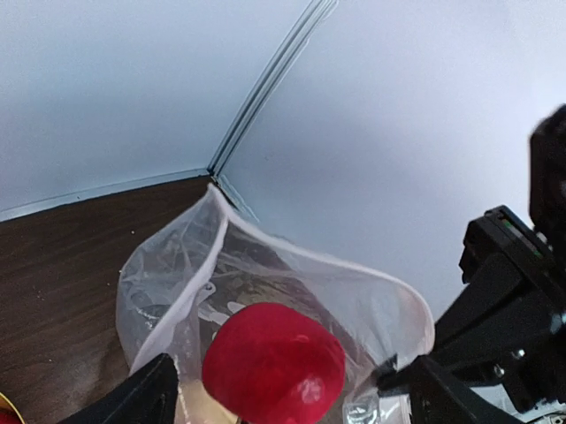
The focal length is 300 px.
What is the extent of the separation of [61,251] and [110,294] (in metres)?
0.108

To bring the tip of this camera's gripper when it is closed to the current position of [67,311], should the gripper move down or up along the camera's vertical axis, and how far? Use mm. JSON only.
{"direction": "down", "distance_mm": 72}

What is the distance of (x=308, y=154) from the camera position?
0.627m

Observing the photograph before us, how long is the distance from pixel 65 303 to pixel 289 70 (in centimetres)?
61.3

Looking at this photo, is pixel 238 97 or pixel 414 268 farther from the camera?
pixel 238 97

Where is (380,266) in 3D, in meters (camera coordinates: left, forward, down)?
(-0.189, 0.598, 0.094)

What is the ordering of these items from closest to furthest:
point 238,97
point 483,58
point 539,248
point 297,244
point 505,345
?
1. point 505,345
2. point 539,248
3. point 483,58
4. point 238,97
5. point 297,244

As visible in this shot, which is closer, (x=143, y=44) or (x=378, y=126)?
(x=143, y=44)

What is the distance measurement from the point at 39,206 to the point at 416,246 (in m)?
0.701

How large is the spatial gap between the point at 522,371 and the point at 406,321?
0.083 m

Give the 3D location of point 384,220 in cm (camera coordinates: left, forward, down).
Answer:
(-18.7, 57.5, -0.2)

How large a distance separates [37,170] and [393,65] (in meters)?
0.653

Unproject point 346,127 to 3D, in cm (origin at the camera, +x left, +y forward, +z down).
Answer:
(-11.2, 57.0, -18.8)

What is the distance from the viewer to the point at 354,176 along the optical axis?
586 mm

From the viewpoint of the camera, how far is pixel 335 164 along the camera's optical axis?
601 mm

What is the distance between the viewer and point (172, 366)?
0.092 metres

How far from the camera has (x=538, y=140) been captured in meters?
0.067

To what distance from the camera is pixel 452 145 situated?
0.474 m

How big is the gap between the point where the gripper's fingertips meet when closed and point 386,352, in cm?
4.3

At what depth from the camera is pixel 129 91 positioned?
0.400 m

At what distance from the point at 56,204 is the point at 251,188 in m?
0.448

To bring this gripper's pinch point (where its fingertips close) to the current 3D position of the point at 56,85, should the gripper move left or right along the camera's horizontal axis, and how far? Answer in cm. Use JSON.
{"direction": "left", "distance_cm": 32.0}

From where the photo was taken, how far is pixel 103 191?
0.491m

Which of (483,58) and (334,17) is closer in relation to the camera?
(483,58)

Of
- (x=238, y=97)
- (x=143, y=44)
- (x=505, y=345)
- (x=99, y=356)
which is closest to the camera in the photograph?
(x=505, y=345)

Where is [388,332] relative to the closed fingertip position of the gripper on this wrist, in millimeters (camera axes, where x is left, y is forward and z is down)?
(-39, 17, -8)

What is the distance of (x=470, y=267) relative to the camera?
0.157m
